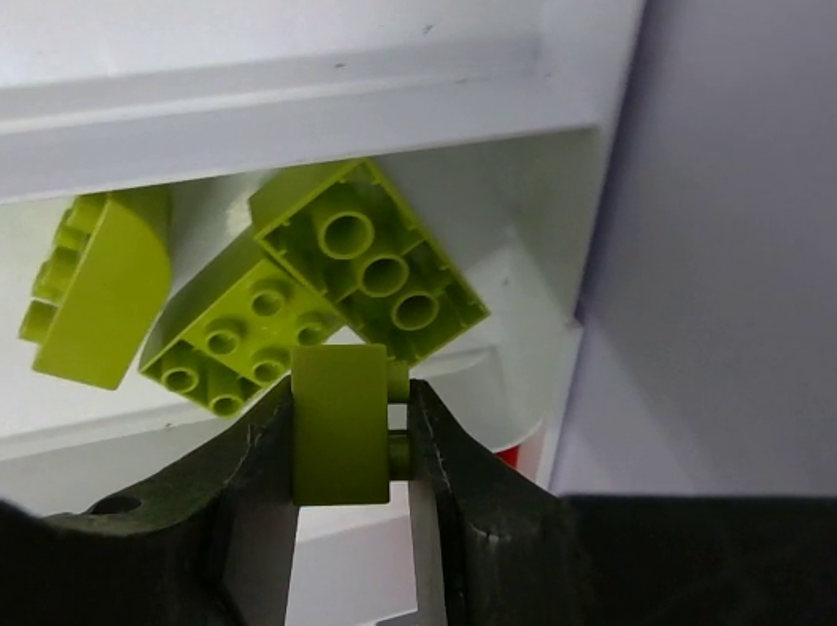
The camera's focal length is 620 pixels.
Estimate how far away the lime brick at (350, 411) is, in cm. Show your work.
Physical size ≈ 3.2 cm
Edge pixels: (349, 344), (352, 504)
Size in pixels = √((352 - 349)² + (504 - 344)²) = 160 px
Distance from the camera = focal length × physical size / size in pixels = 620 × 3.2 / 160 = 12.4 cm
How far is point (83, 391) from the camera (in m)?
0.184
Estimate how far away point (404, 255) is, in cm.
15.8
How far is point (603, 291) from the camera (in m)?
0.155
